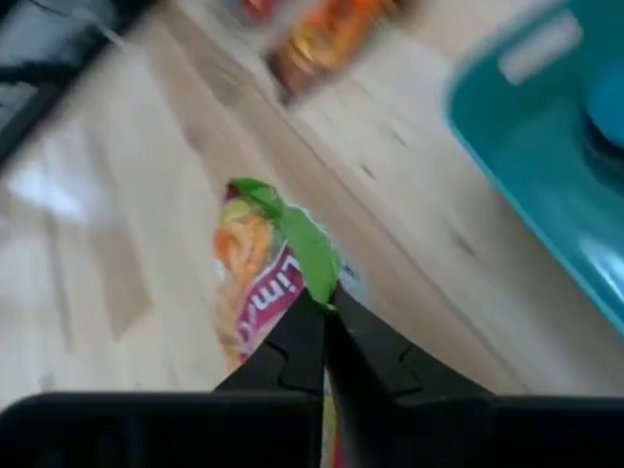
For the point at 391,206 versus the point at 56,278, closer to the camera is the point at 391,206.
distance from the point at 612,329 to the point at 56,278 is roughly 429mm
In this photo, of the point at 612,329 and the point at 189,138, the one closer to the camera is the point at 612,329.
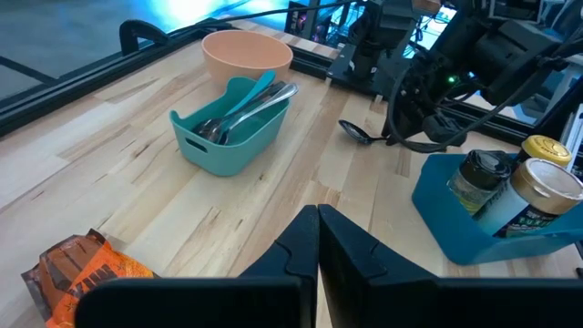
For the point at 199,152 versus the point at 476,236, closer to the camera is the point at 476,236.
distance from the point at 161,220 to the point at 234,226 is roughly 77mm
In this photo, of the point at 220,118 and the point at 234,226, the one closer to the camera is the point at 234,226.
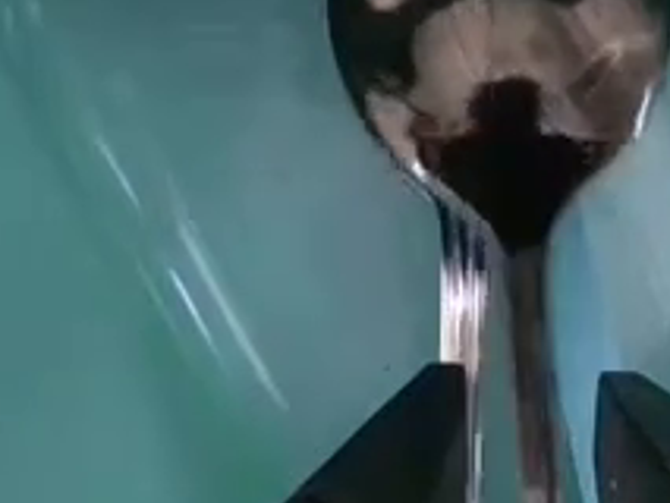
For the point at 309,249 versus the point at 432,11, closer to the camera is the point at 432,11.
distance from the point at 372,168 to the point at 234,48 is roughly 26mm
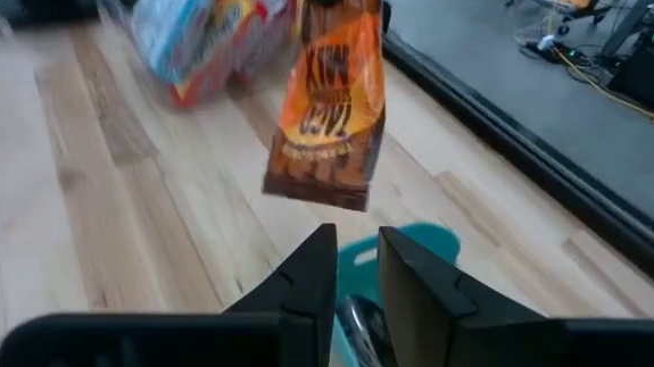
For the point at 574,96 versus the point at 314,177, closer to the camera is the point at 314,177.
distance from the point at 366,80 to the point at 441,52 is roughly 2487mm
